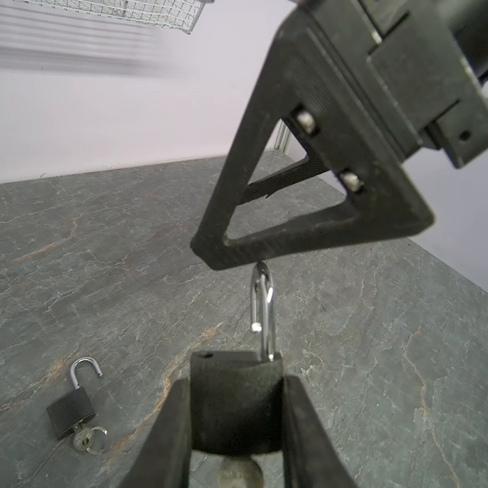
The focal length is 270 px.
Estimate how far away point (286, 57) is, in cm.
6.8
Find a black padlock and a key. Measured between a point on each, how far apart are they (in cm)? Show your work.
Black padlock: at (234, 396), depth ≈ 8.8 cm
Key: at (238, 473), depth ≈ 9.0 cm
Difference across the image ≈ 2.4 cm
Depth difference = 9.0 − 8.8 = 0.2 cm
Distance = √(difference across the image² + depth difference²) = √(2.4² + 0.2²) = 2.4 cm
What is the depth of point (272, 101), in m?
0.075
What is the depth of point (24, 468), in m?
0.224
